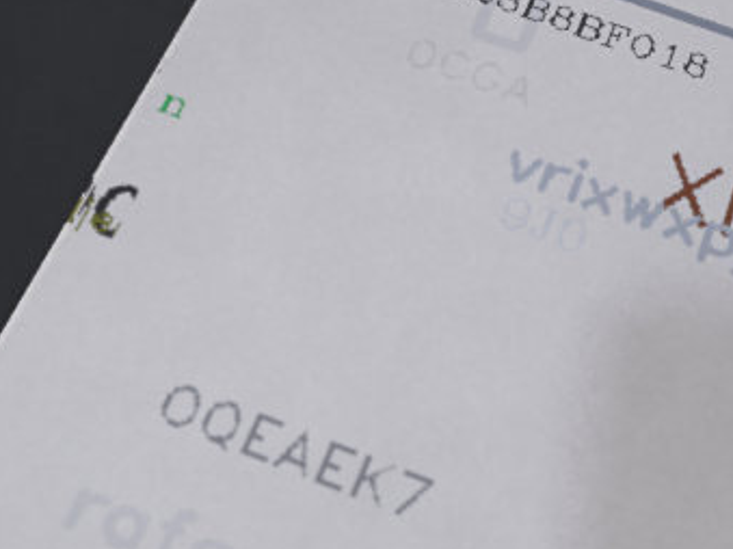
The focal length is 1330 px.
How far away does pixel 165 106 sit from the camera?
12.8 cm

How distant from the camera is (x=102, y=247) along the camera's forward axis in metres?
0.120

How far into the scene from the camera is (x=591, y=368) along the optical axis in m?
0.117

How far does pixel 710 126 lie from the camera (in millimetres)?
131

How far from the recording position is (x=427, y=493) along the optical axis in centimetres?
11.0

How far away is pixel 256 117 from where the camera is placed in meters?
0.128

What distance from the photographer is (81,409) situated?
0.112 meters

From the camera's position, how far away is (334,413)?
0.113 meters
